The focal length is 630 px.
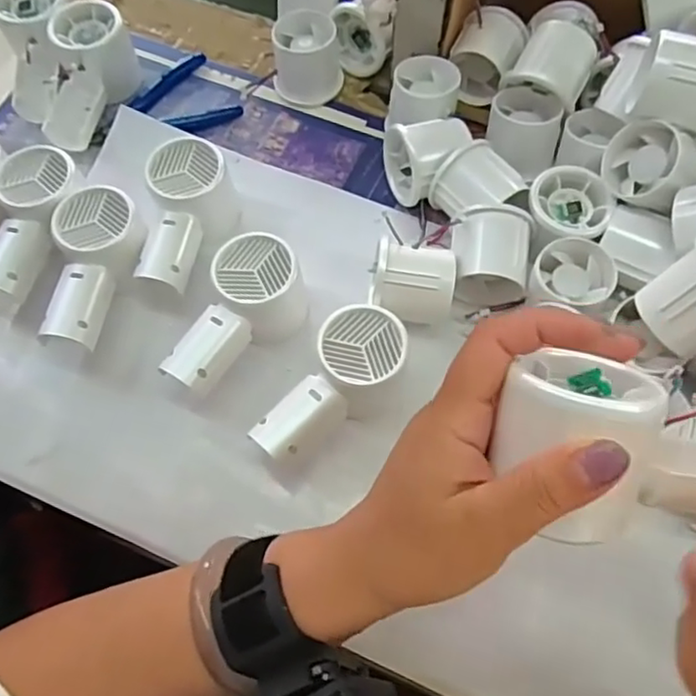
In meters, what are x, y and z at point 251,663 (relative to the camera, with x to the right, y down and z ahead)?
(-0.040, 0.130, 0.259)

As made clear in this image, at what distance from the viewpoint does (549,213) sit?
427 millimetres

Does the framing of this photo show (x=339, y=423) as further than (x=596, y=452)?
Yes

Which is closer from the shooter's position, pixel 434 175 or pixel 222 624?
pixel 222 624

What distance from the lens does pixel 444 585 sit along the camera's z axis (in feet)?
0.778

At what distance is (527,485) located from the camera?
8.34 inches

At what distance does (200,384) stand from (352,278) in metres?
0.139

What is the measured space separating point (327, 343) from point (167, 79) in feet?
1.002

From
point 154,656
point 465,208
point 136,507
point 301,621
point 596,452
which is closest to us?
point 596,452

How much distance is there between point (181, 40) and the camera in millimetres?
563

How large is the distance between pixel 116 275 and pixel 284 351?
12.6 cm

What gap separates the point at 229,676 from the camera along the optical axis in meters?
0.267

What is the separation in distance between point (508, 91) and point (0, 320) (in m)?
0.406

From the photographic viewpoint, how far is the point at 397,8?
18.60 inches

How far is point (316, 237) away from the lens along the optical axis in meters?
0.471

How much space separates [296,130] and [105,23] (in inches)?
6.74

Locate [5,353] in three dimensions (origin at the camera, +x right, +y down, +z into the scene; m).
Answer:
(-0.236, 0.004, 0.433)

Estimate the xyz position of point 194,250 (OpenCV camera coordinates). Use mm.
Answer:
(-107, -68, 440)

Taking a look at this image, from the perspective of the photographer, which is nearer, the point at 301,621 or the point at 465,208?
the point at 301,621

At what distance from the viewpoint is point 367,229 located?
0.476 metres

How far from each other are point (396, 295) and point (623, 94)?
0.693ft

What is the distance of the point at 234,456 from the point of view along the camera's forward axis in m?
0.409

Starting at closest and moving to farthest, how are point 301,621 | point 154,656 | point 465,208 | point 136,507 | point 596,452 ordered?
point 596,452
point 301,621
point 154,656
point 136,507
point 465,208
